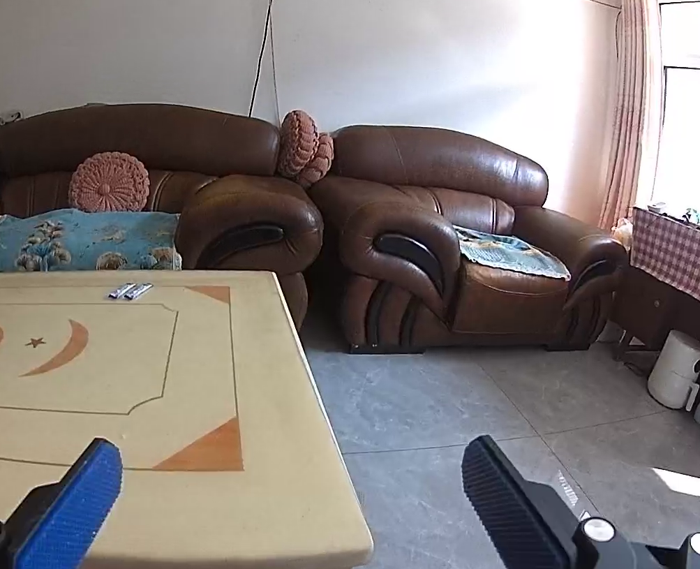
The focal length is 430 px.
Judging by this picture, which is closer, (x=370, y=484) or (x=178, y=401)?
(x=178, y=401)

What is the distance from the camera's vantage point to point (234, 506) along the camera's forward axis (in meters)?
0.372

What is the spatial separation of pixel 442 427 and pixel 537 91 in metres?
2.277

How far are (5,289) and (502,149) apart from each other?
242.4 cm

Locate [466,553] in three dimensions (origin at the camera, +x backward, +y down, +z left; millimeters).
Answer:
(-827, 609, -293)

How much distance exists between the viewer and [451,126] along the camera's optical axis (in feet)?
7.786

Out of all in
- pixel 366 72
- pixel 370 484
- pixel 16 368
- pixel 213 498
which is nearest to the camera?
pixel 213 498

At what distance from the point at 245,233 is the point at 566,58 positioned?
2574 millimetres

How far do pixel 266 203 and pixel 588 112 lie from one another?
255.4 cm

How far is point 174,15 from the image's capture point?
1.778 metres

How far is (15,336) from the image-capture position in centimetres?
57.6

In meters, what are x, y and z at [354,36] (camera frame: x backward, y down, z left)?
(-2.072, -1.356, -0.069)

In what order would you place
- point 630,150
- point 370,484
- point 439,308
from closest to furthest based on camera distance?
point 370,484
point 439,308
point 630,150

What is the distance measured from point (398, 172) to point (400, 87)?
1.871 feet

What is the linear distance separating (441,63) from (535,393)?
183.7 centimetres

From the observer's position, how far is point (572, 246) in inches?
73.46

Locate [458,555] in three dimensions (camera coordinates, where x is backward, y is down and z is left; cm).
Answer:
(-82.2, 60.8, -27.3)

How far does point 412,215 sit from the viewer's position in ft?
5.024

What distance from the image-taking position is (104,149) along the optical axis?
1652mm

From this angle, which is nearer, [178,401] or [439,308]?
[178,401]

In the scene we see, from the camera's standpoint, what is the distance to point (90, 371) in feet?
1.755

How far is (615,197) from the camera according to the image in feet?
8.391
